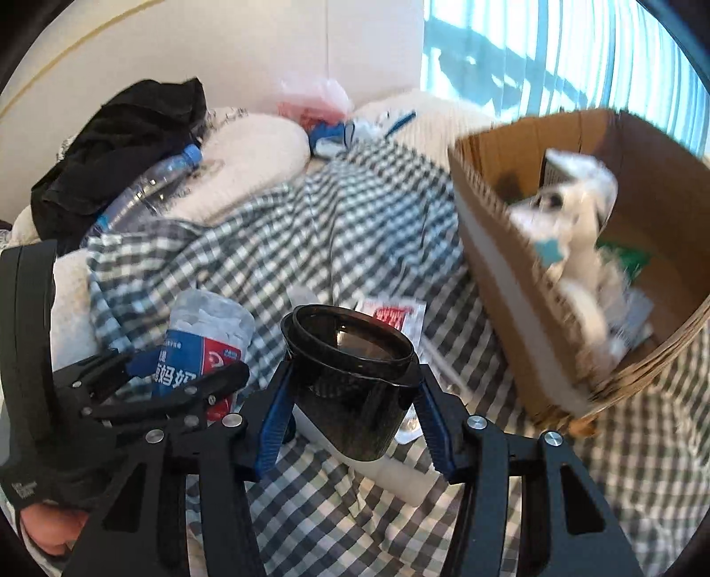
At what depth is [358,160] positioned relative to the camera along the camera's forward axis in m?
0.396

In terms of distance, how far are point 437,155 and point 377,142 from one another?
4.16 inches

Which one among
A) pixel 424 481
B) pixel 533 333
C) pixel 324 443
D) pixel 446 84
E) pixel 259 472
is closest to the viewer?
pixel 259 472

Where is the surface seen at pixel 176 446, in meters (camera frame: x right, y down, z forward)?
(-0.054, 0.045, 0.062)

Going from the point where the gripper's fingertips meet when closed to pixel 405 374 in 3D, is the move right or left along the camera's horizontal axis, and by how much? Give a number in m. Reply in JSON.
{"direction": "right", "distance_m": 0.019}

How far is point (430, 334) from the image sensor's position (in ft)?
0.756

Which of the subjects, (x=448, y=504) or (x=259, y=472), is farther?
(x=448, y=504)

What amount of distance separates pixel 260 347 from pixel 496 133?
298mm

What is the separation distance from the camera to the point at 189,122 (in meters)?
0.375

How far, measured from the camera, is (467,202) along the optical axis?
0.192 m

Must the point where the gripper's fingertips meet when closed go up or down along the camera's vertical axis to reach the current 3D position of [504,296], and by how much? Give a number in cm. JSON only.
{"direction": "up", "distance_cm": 3.8}

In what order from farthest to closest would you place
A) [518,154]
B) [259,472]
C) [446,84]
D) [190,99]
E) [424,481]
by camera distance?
[446,84]
[190,99]
[518,154]
[424,481]
[259,472]

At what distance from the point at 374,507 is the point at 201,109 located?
0.652 m

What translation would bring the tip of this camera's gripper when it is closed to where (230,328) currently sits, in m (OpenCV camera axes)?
(-0.083, -0.017, 0.039)

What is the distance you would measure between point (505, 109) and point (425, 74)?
16.35 inches

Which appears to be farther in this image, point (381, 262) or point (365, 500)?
point (381, 262)

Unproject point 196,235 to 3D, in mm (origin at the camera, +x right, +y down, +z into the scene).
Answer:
(-154, -62, 232)

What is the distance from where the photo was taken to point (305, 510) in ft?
0.480

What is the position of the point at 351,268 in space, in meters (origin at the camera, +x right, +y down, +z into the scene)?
(-0.003, -0.031, 0.278)

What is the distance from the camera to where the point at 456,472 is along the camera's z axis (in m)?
0.061

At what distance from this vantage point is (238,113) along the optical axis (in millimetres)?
454

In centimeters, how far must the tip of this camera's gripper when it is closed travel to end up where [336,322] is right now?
2.9

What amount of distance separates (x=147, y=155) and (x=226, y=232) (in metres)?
0.255

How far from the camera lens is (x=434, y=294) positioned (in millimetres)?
251

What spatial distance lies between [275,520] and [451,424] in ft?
0.517

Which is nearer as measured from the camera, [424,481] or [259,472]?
[259,472]

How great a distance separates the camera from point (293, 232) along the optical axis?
29.8 cm
